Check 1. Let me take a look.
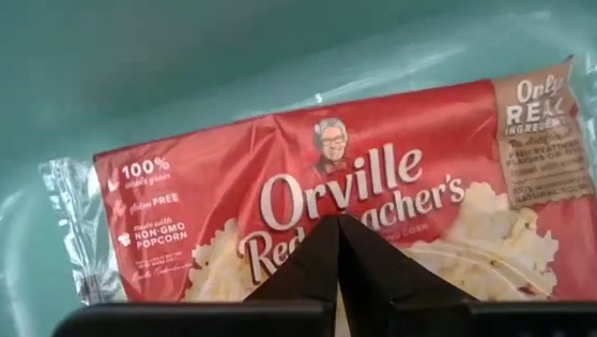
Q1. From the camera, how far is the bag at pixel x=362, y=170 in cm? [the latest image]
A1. About 11.4 centimetres.

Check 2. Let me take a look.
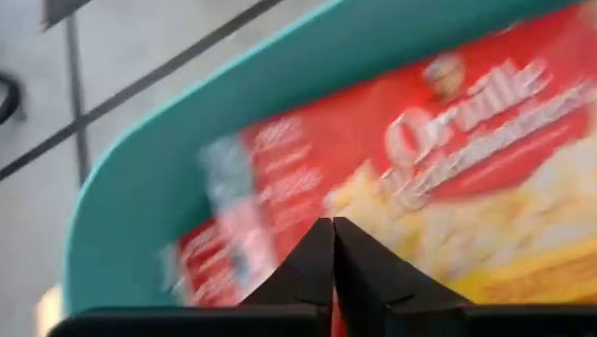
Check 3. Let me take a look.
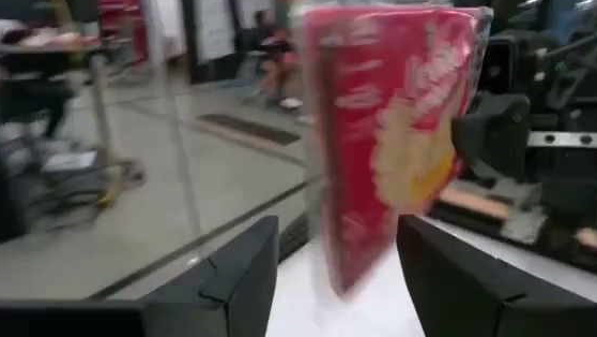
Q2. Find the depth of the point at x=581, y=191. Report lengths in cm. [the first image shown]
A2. About 11.2 centimetres.

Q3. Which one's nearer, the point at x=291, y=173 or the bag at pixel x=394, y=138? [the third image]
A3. The bag at pixel x=394, y=138.

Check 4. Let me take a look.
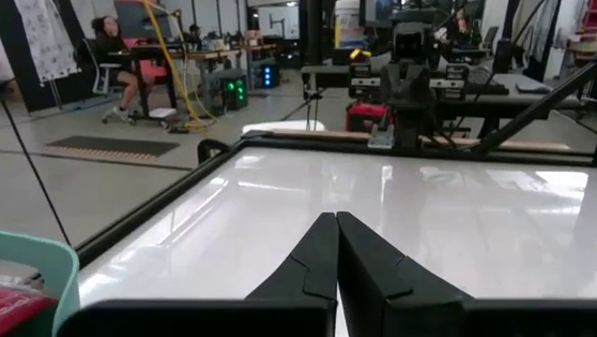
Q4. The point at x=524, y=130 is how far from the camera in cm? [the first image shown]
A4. About 11.4 centimetres.

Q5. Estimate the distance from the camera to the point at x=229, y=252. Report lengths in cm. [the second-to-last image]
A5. About 7.8 centimetres.

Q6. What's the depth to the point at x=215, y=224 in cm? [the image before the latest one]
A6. About 225.2 centimetres.

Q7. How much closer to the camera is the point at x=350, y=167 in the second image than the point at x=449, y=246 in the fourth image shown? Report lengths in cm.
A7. 29.6 centimetres.

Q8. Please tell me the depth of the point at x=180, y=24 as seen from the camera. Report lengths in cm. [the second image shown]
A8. About 161.9 centimetres.

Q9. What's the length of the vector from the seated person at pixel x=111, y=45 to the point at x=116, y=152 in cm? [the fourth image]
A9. About 180.5 centimetres.

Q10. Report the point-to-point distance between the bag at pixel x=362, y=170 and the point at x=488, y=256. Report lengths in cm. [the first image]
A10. About 4.9 centimetres.

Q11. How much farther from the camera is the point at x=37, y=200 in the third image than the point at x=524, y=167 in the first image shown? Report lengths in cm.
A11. 222.9 centimetres.

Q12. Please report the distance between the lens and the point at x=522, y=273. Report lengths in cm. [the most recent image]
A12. About 36.5 centimetres.

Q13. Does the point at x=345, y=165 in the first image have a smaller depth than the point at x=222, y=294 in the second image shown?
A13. Yes.

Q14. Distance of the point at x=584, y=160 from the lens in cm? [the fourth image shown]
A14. About 64.8 centimetres.

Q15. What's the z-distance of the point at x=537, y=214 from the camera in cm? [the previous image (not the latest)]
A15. About 67.4 centimetres.

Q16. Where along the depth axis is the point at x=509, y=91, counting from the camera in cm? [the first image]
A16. About 11.5 centimetres.

